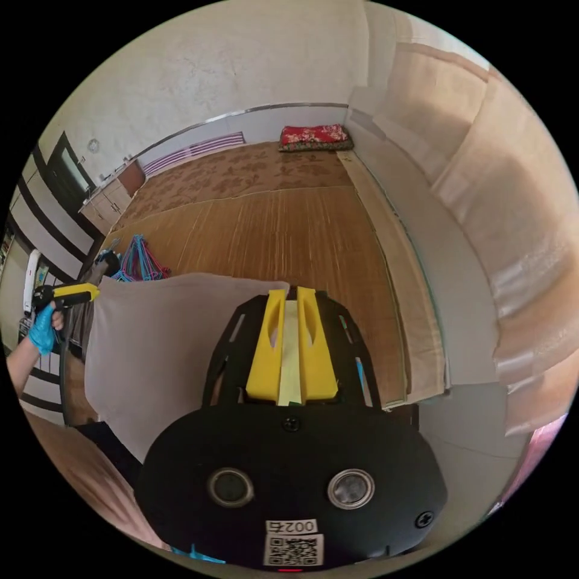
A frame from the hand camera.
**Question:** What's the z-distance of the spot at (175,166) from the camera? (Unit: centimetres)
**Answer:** Around 140.3 centimetres.

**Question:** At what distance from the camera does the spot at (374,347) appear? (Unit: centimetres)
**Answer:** About 52.7 centimetres.

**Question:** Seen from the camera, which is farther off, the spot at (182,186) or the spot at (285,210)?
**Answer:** It would be the spot at (182,186).

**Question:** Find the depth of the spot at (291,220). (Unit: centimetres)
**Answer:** The camera is 82.2 centimetres from the spot at (291,220).

